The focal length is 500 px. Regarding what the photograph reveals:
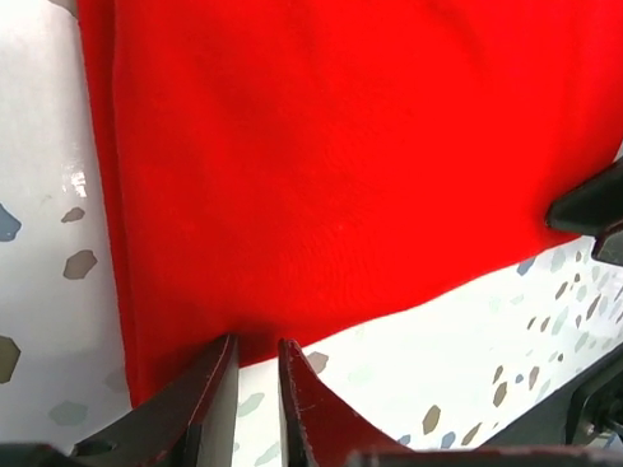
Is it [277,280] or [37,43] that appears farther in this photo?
[277,280]

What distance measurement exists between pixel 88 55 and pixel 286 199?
63 mm

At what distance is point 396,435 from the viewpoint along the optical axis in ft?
0.779

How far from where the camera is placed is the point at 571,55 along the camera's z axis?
0.217 metres

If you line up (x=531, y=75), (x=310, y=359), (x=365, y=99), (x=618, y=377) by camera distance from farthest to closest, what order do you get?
(x=618, y=377), (x=531, y=75), (x=310, y=359), (x=365, y=99)

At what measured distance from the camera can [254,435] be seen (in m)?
0.173

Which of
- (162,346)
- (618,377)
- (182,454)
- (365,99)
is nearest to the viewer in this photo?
(182,454)

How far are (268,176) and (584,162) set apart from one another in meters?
0.188

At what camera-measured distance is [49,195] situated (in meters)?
0.107

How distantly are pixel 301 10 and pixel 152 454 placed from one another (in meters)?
0.110

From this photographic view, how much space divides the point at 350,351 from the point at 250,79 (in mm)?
113

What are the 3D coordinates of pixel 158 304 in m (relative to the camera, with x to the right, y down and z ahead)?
(-0.040, 0.019, 0.128)

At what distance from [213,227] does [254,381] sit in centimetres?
6.1

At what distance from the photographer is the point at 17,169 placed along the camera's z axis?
10.1 cm

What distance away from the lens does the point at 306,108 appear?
14.0 centimetres

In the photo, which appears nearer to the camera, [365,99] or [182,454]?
[182,454]

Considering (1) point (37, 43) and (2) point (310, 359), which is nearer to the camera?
(1) point (37, 43)

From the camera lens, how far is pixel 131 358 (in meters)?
0.130

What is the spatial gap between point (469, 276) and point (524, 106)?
7.5 cm

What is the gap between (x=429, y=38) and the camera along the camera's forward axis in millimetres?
163

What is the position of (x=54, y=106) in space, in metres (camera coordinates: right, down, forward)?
(-0.054, -0.027, 0.103)

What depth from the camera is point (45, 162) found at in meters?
0.104

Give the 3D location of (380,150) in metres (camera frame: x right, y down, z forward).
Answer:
(0.022, -0.027, 0.164)
